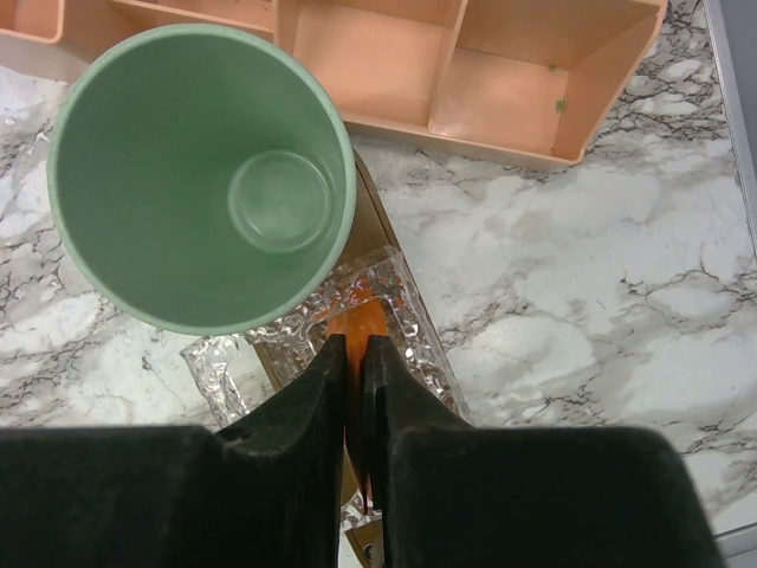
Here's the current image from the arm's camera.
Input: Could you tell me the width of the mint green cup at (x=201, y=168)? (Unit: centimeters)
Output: 8.5
